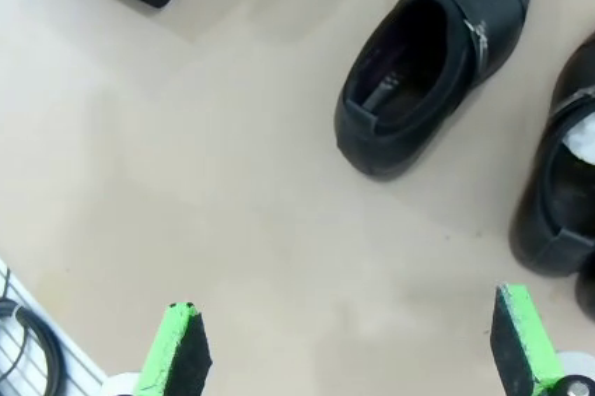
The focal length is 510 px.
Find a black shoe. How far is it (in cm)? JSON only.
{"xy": [450, 32], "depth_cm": 33.6}
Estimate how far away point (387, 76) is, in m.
0.397
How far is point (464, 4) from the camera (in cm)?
34.5
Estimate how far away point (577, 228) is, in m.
0.334
